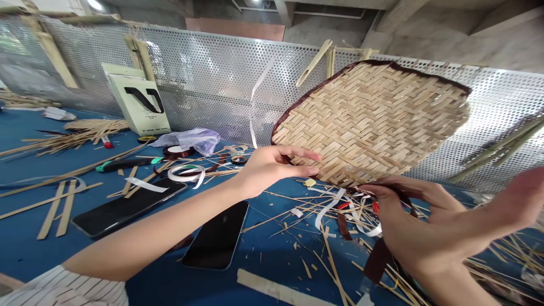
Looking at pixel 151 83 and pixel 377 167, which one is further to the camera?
pixel 151 83

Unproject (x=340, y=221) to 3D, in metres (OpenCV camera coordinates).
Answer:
(0.160, 0.221, 0.322)

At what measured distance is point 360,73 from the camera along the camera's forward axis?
7.18 inches

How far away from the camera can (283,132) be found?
20.2 centimetres

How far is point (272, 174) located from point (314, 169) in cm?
6.2

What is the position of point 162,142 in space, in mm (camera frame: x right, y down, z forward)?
(-454, -55, 545)

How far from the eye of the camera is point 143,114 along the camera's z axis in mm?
558

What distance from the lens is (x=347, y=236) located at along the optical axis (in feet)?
0.956

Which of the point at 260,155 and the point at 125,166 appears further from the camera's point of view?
the point at 125,166

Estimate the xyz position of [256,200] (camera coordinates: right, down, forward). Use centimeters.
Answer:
(-4.5, 16.4, 34.7)

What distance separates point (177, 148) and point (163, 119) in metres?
0.267

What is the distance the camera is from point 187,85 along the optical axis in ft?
8.314

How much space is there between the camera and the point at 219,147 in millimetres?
615

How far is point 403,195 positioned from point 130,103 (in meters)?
0.823

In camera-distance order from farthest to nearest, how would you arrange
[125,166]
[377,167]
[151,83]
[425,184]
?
[151,83] → [125,166] → [377,167] → [425,184]

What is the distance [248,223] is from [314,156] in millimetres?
249

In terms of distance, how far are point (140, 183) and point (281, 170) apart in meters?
0.395

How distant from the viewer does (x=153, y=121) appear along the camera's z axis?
1.953ft

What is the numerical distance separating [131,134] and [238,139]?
494 millimetres

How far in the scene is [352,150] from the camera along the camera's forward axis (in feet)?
0.564

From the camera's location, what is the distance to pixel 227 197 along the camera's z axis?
15.3 centimetres

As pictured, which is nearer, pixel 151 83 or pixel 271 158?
pixel 271 158

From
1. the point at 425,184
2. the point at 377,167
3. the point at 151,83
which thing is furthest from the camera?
the point at 151,83
